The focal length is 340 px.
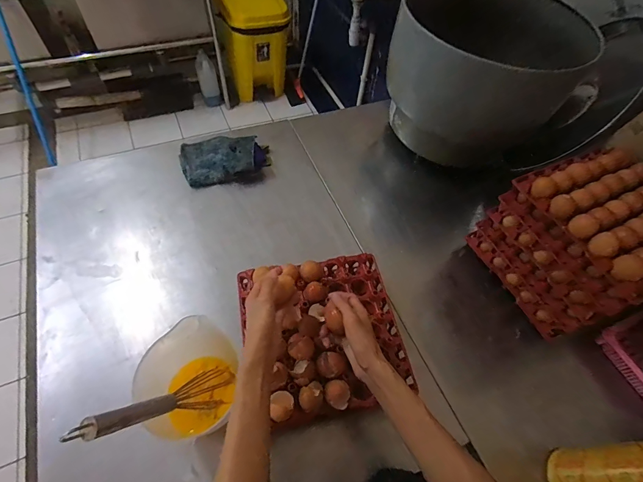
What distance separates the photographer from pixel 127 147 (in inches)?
85.20

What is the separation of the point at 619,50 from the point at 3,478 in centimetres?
249.3

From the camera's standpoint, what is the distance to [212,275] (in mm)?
776

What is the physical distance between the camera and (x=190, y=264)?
0.788m

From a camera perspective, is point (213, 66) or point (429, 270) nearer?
point (429, 270)

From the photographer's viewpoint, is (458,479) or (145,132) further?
(145,132)

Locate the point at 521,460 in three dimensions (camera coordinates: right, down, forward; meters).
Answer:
(0.382, 0.419, 0.651)

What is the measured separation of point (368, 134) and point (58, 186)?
0.897 m

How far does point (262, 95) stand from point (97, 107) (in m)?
1.094

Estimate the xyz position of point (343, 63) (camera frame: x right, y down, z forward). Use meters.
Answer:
(0.143, -1.144, 2.197)

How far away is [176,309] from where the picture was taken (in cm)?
73.3

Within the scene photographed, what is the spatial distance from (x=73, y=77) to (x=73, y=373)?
7.464 ft

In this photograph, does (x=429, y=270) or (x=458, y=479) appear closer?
(x=458, y=479)

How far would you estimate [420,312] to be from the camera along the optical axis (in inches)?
30.44

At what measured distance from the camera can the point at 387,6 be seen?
1.561 meters

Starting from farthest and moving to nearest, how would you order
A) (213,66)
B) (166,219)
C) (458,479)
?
(213,66) > (166,219) > (458,479)

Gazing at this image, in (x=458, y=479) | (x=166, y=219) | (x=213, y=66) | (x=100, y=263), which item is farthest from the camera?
(x=213, y=66)

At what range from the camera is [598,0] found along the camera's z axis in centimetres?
98.3

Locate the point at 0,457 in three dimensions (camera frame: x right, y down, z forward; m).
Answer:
(-1.290, 0.873, 1.374)

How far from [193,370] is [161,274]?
0.272m

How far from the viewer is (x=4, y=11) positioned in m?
1.510

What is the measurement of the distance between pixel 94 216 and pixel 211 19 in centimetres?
164.3

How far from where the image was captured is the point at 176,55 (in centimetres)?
215.0
